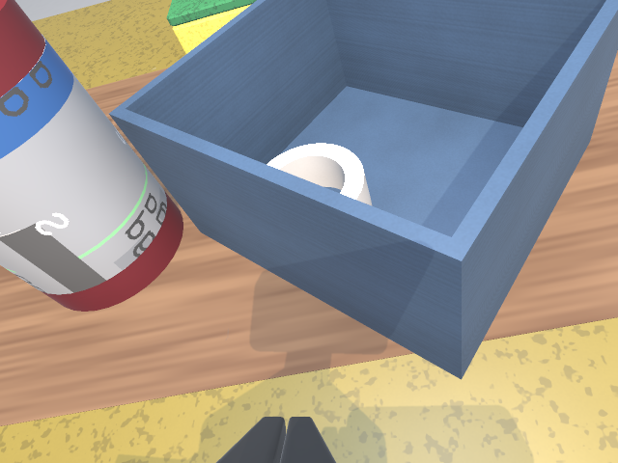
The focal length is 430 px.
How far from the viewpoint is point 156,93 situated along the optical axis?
0.157 meters

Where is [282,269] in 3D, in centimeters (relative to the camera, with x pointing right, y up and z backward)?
(-1.0, -1.4, -16.3)

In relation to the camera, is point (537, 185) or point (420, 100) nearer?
point (537, 185)

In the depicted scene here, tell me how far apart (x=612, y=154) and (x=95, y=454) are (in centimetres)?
22.2

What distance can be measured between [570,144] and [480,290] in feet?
0.218

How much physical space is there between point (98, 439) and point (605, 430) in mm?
160

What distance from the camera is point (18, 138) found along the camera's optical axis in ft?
0.442

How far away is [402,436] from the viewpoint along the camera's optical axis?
126 mm

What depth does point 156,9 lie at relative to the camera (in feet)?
1.279

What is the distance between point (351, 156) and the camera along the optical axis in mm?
173

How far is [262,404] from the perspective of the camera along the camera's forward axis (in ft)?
0.474

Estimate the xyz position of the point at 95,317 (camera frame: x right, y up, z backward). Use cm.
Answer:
(-8.9, -3.6, -18.8)

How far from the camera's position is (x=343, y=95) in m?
0.233

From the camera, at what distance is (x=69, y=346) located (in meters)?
0.182

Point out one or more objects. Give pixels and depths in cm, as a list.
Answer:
- bottle (39, 164): 14.1 cm
- bin (408, 136): 19.9 cm

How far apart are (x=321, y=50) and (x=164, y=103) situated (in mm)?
88

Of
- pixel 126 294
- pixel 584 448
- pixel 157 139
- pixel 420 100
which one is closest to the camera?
pixel 584 448

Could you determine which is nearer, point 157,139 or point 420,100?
point 157,139
